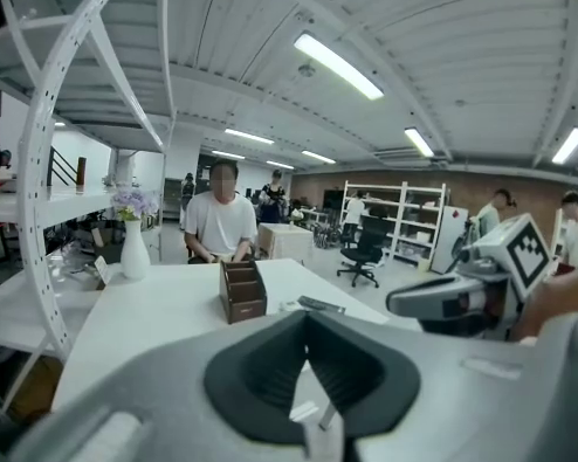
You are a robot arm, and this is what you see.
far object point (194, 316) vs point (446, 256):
point (446, 256)
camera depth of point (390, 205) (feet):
13.9
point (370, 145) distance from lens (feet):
13.2
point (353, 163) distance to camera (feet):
17.0
